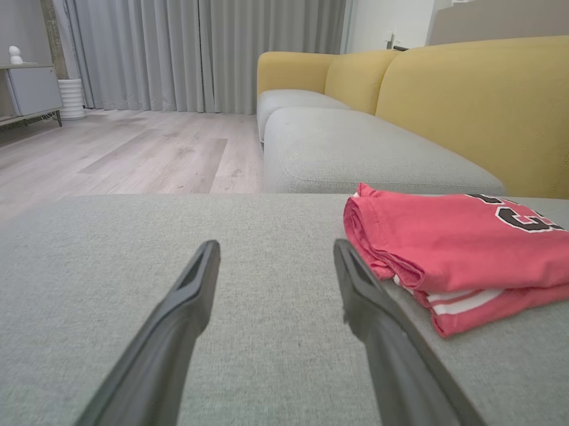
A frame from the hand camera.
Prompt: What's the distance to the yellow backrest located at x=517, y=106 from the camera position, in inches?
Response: Approx. 29.1 inches

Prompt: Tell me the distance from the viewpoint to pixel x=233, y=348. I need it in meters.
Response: Approx. 0.186 meters

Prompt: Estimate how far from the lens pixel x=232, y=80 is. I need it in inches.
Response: Approx. 132.6 inches

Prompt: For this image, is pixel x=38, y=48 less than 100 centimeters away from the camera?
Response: No

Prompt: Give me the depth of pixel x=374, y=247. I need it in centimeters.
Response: Approx. 26.5 centimeters

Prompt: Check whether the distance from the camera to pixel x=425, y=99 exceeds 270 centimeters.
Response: No

